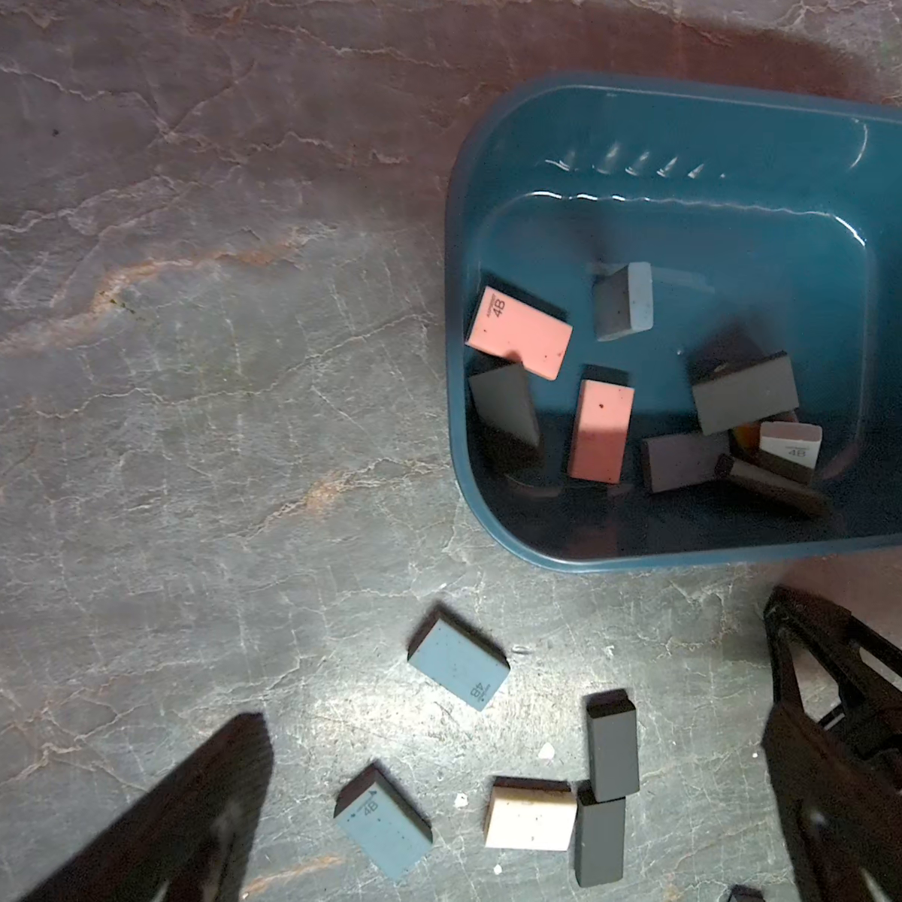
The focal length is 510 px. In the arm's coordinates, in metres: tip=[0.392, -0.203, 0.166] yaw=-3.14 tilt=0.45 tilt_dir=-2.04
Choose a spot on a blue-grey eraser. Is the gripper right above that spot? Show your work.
Blue-grey eraser: pixel (454, 655)
Where the gripper would land: (448, 535)
Error right in the picture ≈ 0.001 m
Error up in the picture ≈ -0.052 m
Picture right, in the arm's axes = (cos(yaw), sin(yaw)) = (cos(-3.14), sin(-3.14)) = (-1.000, -0.002)
Picture up, in the arm's axes = (-sin(yaw), cos(yaw)) = (0.002, -1.000)
Move = error right × picture right + error up × picture up = 0.001 × (-1.000, -0.002) + (-0.052) × (0.002, -1.000) = (-0.001, 0.052) m
Target = tip + move = (0.392, -0.203) + (-0.001, 0.052) = (0.391, -0.151) m
Distance to move = √((-0.001)² + 0.052²) = 0.052 m
Lined up (within 0.02 m)? 0.052 ≥ 0.02, so no
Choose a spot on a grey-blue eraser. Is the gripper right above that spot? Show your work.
Grey-blue eraser: pixel (624, 292)
Where the gripper would land: (448, 535)
Error right in the picture ≈ 0.068 m
Error up in the picture ≈ 0.101 m
Picture right, in the arm's axes = (cos(yaw), sin(yaw)) = (cos(-3.14), sin(-3.14)) = (-1.000, -0.002)
Picture up, in the arm's axes = (-sin(yaw), cos(yaw)) = (0.002, -1.000)
Move = error right × picture right + error up × picture up = 0.068 × (-1.000, -0.002) + 0.101 × (0.002, -1.000) = (-0.068, -0.101) m
Target = tip + move = (0.392, -0.203) + (-0.068, -0.101) = (0.324, -0.304) m
Distance to move = √((-0.068)² + (-0.101)²) = 0.122 m
Lined up (within 0.02 m)? 0.122 ≥ 0.02, so no
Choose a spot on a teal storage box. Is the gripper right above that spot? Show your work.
Teal storage box: pixel (819, 223)
Where the gripper would land: (448, 535)
Error right in the picture ≈ 0.191 m
Error up in the picture ≈ 0.146 m
Picture right, in the arm's axes = (cos(yaw), sin(yaw)) = (cos(-3.14), sin(-3.14)) = (-1.000, -0.002)
Picture up, in the arm's axes = (-sin(yaw), cos(yaw)) = (0.002, -1.000)
Move = error right × picture right + error up × picture up = 0.191 × (-1.000, -0.002) + 0.146 × (0.002, -1.000) = (-0.191, -0.146) m
Target = tip + move = (0.392, -0.203) + (-0.191, -0.146) = (0.201, -0.349) m
Distance to move = √((-0.191)² + (-0.146)²) = 0.240 m
Lined up (within 0.02 m)? 0.240 ≥ 0.02, so no
